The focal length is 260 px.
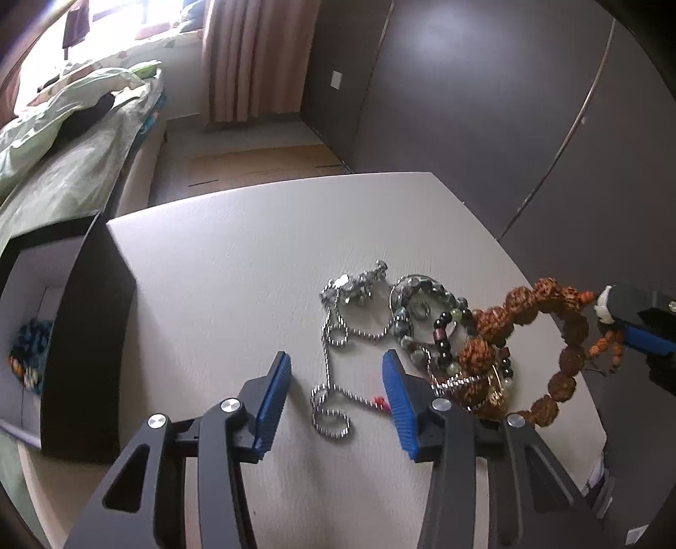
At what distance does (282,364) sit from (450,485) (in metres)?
0.08

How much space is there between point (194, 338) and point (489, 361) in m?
0.15

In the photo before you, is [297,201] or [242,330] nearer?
[242,330]

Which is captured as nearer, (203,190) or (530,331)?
(530,331)

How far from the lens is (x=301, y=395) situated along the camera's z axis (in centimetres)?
11.9

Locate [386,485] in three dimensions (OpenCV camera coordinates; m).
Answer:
(0.023, 0.095, 0.097)

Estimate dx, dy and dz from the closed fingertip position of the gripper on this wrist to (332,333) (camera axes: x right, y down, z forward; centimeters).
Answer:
(-0.3, -1.1, 1.0)

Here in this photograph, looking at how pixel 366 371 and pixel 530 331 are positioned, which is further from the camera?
pixel 530 331

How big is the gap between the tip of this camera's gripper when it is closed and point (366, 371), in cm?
1.7

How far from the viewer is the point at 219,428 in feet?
0.21

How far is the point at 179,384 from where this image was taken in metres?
0.11

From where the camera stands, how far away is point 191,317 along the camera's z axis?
0.421 ft

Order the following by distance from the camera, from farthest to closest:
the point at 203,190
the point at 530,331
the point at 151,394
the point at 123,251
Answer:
1. the point at 203,190
2. the point at 530,331
3. the point at 123,251
4. the point at 151,394

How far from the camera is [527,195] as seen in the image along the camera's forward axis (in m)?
0.43

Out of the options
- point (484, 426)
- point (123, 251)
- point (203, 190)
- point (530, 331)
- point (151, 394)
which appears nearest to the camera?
point (484, 426)

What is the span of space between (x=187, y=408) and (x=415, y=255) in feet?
0.58

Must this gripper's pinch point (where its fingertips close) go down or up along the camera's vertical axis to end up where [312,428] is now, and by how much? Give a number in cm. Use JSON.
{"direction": "down", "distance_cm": 3.1}

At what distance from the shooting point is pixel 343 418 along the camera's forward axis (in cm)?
11.5

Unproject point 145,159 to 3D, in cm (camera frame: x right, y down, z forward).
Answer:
(-64.0, -43.2, 60.7)

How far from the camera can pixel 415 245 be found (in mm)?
195

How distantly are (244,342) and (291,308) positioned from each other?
0.109 ft

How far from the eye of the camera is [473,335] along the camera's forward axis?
155mm

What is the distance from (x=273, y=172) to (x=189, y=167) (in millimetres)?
409

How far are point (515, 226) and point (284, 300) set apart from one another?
58.0cm

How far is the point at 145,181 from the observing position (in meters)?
0.61

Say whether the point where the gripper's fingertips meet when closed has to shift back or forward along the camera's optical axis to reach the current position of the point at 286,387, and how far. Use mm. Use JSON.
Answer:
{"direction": "back", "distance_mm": 25}

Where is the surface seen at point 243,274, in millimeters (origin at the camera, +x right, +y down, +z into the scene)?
(-58, -9, 152)
